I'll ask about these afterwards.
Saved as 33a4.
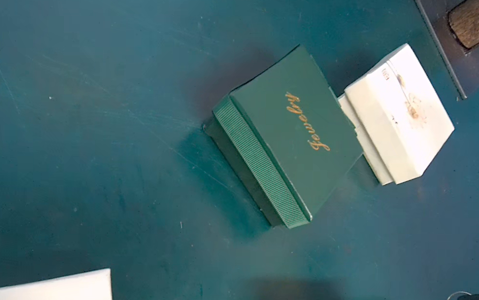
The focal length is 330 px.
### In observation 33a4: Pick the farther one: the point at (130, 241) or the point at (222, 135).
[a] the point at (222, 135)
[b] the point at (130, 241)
[a] the point at (222, 135)

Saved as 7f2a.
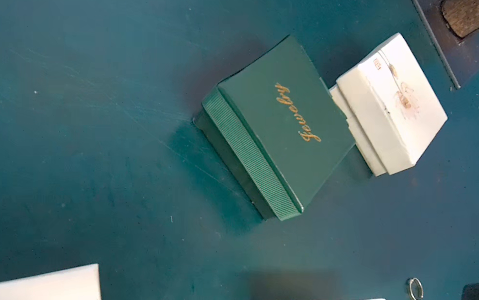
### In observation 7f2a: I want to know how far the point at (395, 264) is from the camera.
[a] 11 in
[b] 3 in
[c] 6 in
[a] 11 in

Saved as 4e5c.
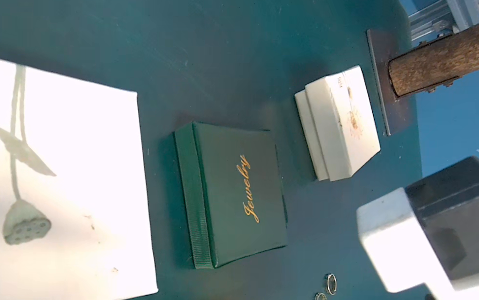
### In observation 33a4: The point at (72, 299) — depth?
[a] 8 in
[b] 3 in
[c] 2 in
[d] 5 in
[d] 5 in

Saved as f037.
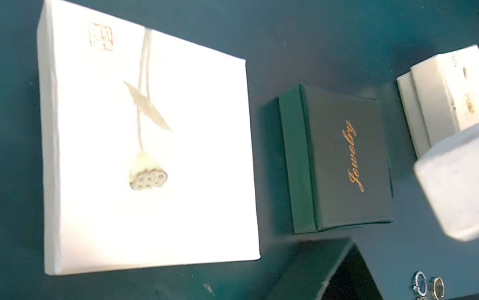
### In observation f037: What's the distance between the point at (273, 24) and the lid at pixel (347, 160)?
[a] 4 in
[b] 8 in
[a] 4 in

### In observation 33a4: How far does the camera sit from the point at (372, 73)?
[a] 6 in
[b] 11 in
[b] 11 in

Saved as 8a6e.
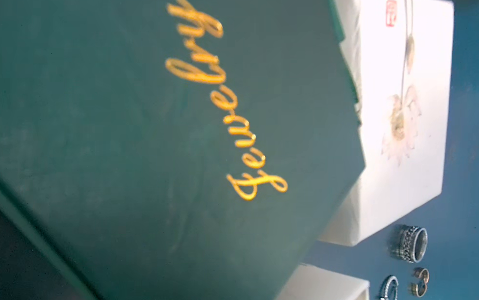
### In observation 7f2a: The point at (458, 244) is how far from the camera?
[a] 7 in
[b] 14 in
[b] 14 in

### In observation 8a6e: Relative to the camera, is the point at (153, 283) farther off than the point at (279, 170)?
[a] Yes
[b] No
[b] No

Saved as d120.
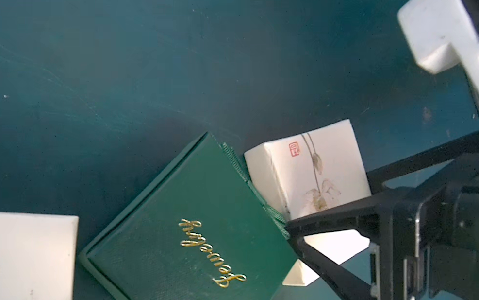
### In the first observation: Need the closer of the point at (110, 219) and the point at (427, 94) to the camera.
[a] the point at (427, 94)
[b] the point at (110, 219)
[b] the point at (110, 219)

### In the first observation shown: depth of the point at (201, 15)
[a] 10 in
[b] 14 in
[a] 10 in

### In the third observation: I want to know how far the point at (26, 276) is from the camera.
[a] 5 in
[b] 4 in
[b] 4 in

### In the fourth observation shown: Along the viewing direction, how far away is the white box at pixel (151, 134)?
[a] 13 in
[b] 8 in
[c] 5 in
[c] 5 in

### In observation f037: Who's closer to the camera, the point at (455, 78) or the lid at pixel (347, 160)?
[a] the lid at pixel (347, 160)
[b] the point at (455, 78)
[a] the lid at pixel (347, 160)

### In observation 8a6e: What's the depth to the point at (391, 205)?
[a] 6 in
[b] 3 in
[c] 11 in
[a] 6 in

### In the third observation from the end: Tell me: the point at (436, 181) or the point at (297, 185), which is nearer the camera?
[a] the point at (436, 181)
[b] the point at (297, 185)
[a] the point at (436, 181)

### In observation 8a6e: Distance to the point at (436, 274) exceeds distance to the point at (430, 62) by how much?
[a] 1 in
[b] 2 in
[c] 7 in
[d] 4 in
[d] 4 in

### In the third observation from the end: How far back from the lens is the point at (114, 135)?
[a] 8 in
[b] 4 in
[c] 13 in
[b] 4 in

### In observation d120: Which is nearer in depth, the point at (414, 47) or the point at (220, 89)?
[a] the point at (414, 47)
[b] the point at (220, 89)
[a] the point at (414, 47)

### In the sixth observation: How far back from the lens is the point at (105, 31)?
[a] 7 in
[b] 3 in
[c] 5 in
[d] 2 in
[a] 7 in

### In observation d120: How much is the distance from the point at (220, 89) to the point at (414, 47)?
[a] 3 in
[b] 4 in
[b] 4 in

